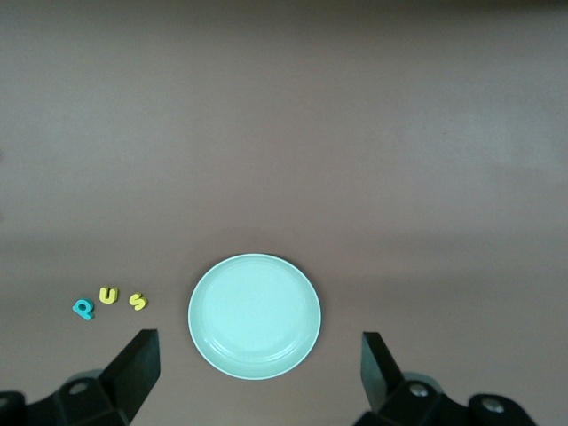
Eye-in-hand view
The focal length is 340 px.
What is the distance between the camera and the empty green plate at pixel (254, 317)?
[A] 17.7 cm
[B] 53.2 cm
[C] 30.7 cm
B
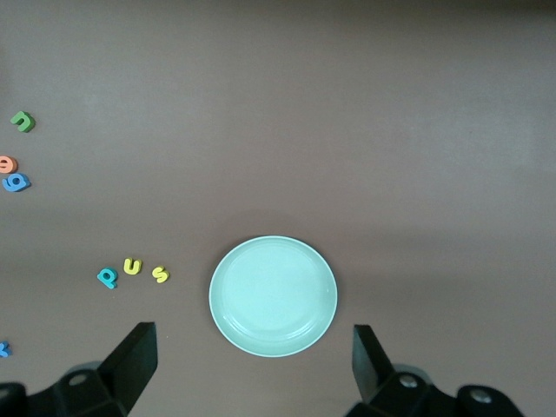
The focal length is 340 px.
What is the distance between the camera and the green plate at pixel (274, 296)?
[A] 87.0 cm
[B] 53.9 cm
B
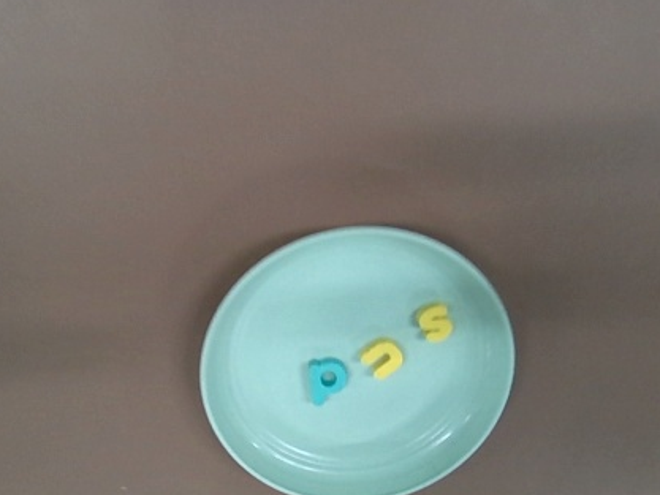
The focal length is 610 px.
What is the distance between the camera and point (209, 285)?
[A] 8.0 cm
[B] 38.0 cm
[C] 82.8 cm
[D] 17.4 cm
B
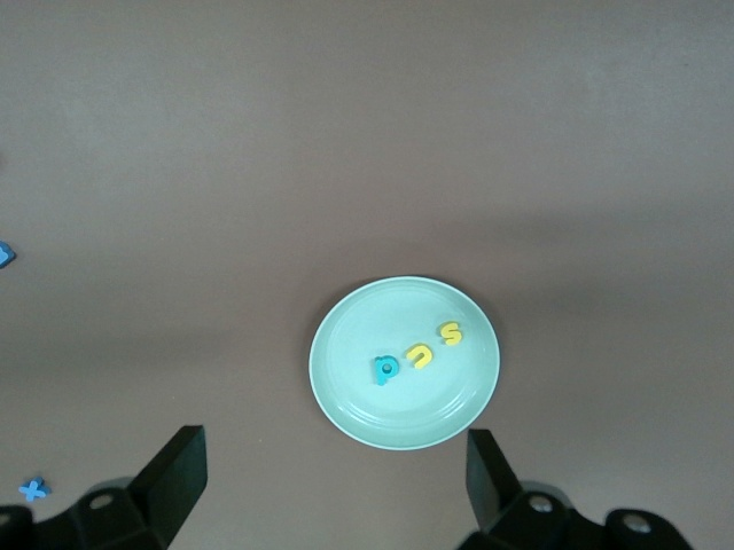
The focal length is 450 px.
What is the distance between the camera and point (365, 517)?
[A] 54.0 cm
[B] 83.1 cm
A
